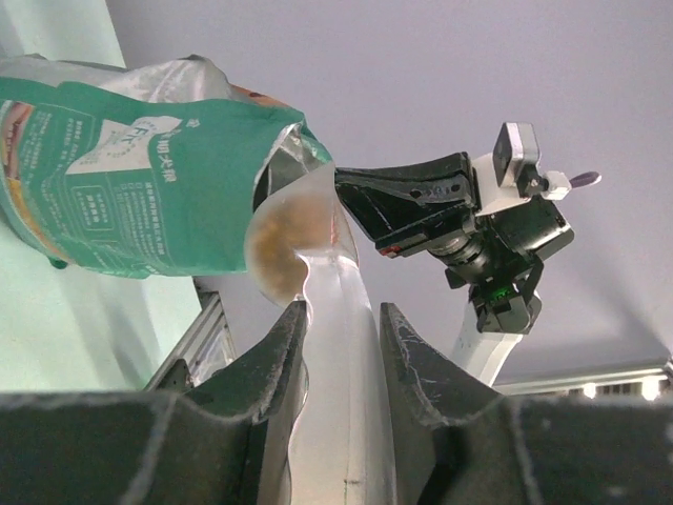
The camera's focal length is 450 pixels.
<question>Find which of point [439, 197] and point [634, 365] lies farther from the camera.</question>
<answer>point [634, 365]</answer>
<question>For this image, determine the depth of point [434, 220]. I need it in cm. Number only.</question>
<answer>39.3</answer>
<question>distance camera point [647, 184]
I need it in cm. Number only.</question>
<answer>80.8</answer>
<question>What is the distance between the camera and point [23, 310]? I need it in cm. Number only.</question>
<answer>46.5</answer>
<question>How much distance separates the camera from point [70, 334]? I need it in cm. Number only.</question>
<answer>52.5</answer>
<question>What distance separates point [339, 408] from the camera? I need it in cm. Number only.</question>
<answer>10.7</answer>
